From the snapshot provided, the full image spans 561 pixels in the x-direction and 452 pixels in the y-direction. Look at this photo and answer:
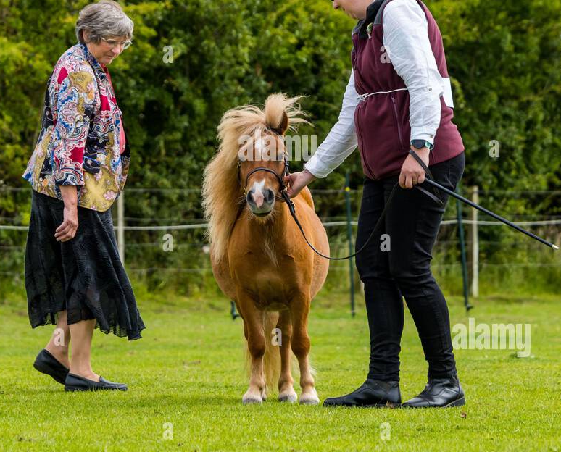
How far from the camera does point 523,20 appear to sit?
21804 millimetres

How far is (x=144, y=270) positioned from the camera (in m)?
18.0

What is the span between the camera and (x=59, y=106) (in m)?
7.04

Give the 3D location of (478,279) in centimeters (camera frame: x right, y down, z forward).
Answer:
(315, 86, 1992)

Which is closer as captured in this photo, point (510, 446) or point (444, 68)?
point (510, 446)

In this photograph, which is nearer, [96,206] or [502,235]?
[96,206]

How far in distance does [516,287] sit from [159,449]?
52.0 ft

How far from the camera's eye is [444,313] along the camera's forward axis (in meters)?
6.30

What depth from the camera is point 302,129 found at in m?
17.8

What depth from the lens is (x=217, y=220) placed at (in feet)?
22.6

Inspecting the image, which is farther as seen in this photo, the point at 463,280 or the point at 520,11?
the point at 520,11

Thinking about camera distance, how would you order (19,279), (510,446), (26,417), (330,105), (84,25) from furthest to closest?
(330,105)
(19,279)
(84,25)
(26,417)
(510,446)

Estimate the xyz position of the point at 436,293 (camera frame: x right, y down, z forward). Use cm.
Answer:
(78, 34, 628)

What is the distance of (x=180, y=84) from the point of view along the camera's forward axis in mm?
18466

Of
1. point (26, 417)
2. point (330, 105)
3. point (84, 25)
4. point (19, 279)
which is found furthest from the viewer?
point (330, 105)

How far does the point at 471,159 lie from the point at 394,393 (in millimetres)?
15570

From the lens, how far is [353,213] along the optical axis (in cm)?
2023

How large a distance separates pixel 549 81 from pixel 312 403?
16967 millimetres

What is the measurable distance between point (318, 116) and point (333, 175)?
107 cm

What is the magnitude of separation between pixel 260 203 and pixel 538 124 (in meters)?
16.6

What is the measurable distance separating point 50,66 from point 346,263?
563 cm

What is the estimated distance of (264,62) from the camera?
19749 millimetres

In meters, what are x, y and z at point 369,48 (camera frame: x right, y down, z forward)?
(0.45, -0.90, 6.25)
